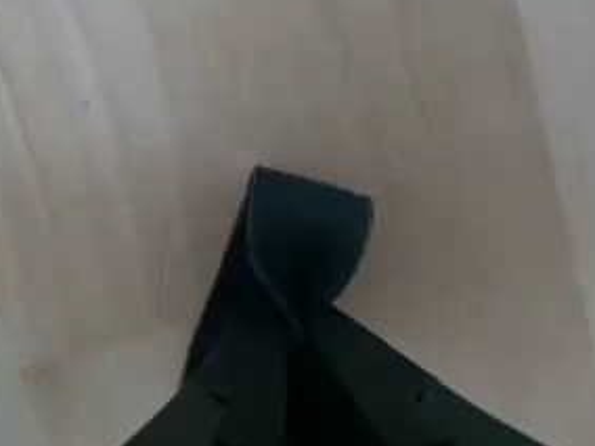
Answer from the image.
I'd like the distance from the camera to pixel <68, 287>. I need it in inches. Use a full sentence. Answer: The depth of pixel <68, 287> is 4.2in.
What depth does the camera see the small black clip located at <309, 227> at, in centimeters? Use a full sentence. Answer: From where the picture was taken, the small black clip located at <309, 227> is about 10.1cm away.
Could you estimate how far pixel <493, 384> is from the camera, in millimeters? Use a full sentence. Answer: Pixel <493, 384> has a depth from the camera of 114mm.
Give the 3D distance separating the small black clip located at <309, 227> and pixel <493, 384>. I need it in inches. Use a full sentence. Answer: The real-world distance between the small black clip located at <309, 227> and pixel <493, 384> is approximately 1.6in.
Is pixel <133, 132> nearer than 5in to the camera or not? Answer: Yes.
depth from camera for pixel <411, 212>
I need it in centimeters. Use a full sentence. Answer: From where the picture was taken, pixel <411, 212> is about 10.7cm away.
